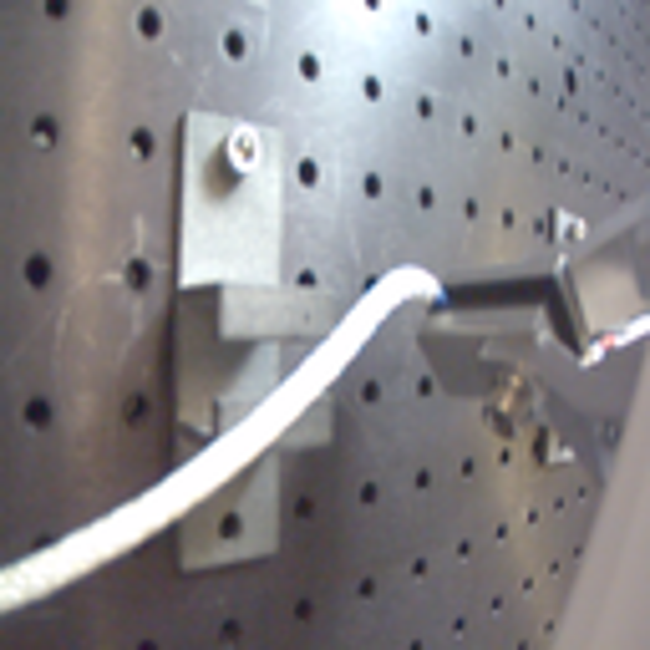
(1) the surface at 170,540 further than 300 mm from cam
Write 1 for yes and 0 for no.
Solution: 0
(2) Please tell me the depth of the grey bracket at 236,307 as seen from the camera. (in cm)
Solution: Estimated at 10.9 cm.
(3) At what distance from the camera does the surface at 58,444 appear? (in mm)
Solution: 112 mm.
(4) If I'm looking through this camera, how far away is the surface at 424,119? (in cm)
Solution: Its depth is about 18.2 cm.
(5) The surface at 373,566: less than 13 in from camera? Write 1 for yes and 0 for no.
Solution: 1
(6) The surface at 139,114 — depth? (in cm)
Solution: Close to 12.2 cm.
